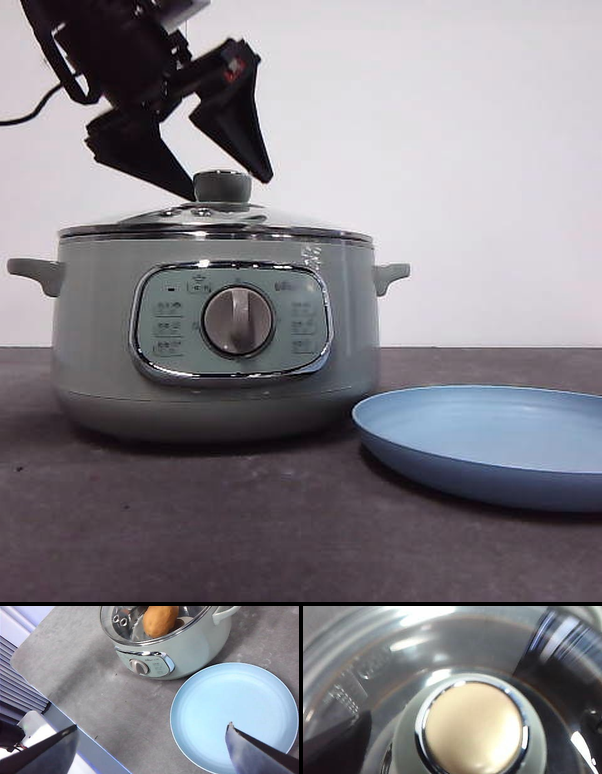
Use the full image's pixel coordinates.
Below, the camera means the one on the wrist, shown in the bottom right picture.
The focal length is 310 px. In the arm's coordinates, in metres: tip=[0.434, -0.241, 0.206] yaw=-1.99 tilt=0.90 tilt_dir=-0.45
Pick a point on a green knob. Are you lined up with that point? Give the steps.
Green knob: at (471, 740)
Going straight down, the gripper lands at: (477, 718)
Error right in the picture ≈ -0.002 m
Error up in the picture ≈ -0.010 m
Picture right, in the arm's axes = (cos(yaw), sin(yaw)) = (cos(-1.99), sin(-1.99)) = (-0.407, -0.913)
Picture up, in the arm's axes = (-sin(yaw), cos(yaw)) = (0.913, -0.407)
Move = error right × picture right + error up × picture up = -0.002 × (-0.407, -0.913) + (-0.010) × (0.913, -0.407) = (-0.008, 0.006) m
Goal = tip + move = (0.434, -0.241) + (-0.008, 0.006) = (0.426, -0.235) m
Distance to move = √((-0.008)² + 0.006²) = 0.010 m
Lined up (within 0.02 m)? 0.010 < 0.02, so yes
